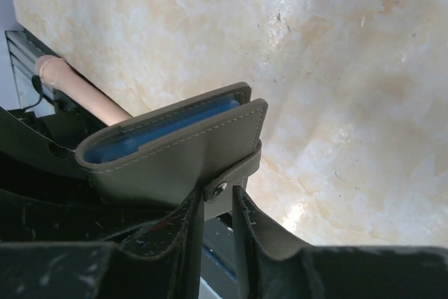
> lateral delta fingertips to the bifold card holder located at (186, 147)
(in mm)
left 12 mm
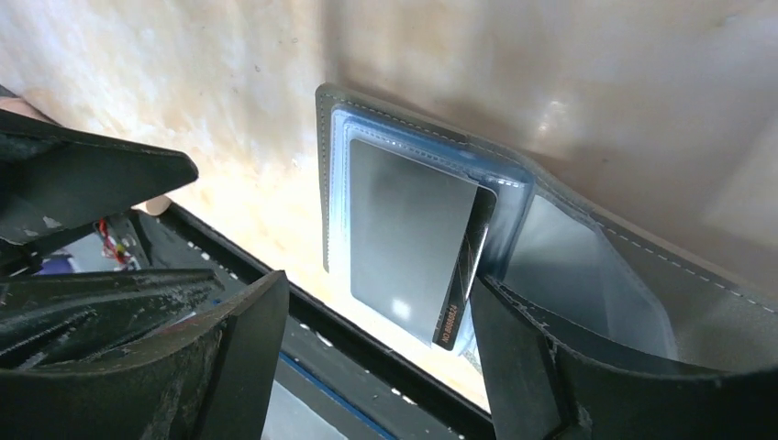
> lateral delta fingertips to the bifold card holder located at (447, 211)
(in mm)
right 23 mm
